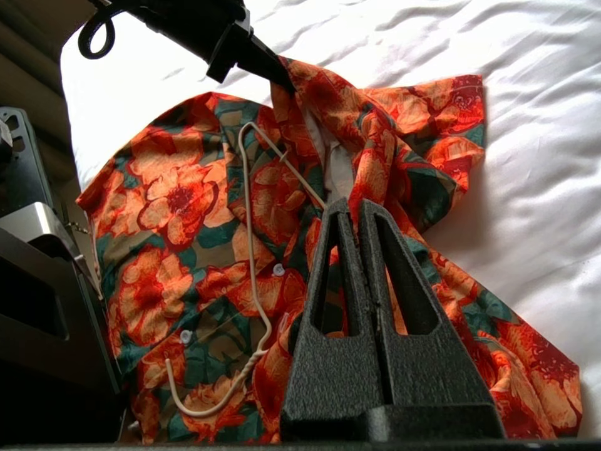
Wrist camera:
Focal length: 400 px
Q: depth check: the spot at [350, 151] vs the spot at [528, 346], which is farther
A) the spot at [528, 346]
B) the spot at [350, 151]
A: B)
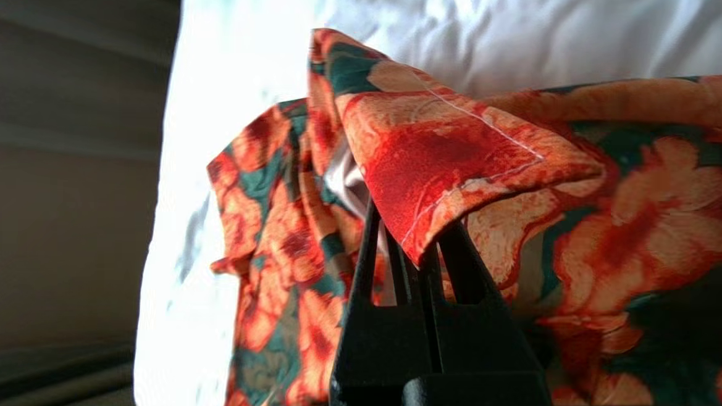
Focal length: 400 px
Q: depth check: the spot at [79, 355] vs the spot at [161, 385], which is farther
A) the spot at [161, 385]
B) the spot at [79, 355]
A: B)
